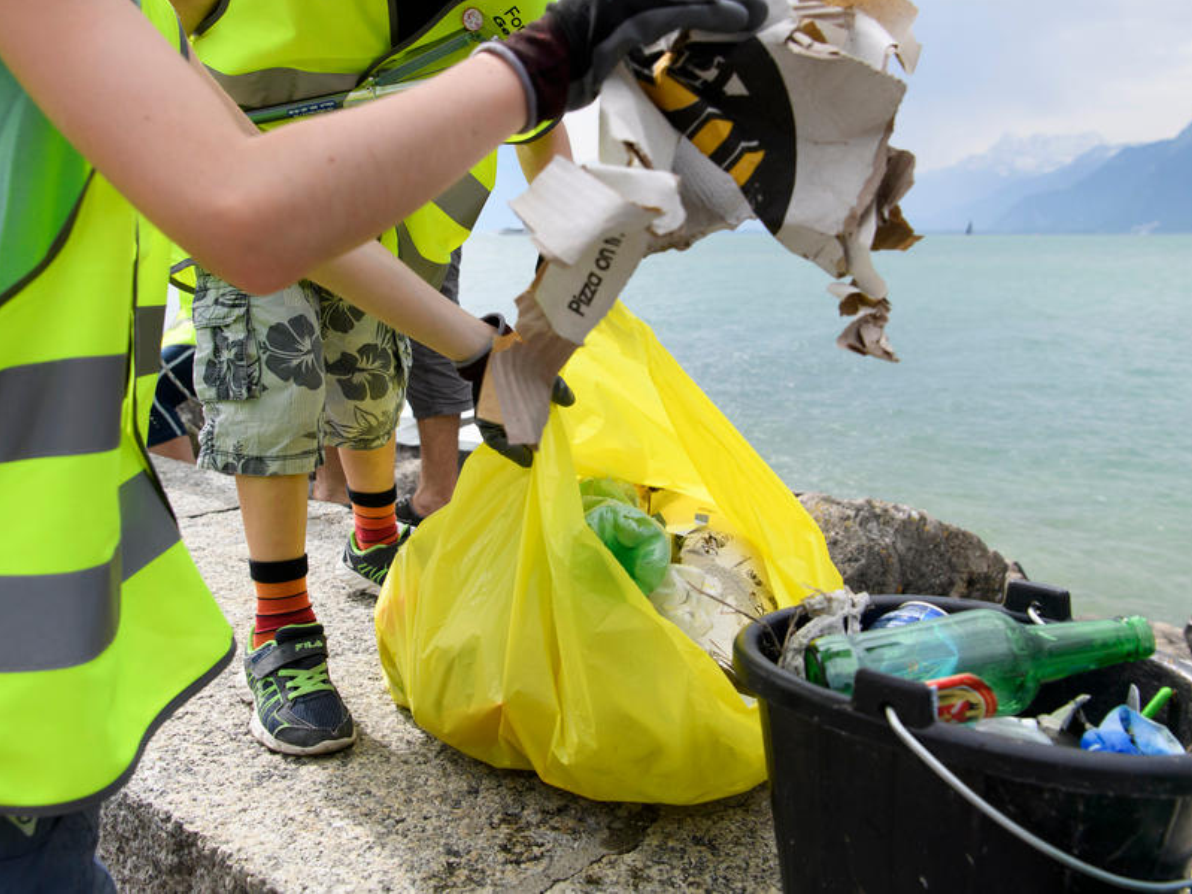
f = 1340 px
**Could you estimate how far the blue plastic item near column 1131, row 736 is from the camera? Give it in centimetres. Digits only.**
102.7

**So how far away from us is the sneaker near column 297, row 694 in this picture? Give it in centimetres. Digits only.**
146.0

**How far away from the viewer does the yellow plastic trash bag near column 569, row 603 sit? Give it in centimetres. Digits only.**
127.0

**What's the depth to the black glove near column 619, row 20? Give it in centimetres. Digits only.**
90.1

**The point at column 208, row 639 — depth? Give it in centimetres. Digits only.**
96.3

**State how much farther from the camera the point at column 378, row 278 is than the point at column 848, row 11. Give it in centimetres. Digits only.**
27.4

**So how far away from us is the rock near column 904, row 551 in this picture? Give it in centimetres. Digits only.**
218.0

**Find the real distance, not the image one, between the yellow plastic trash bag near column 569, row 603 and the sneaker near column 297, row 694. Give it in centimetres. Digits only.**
37.8

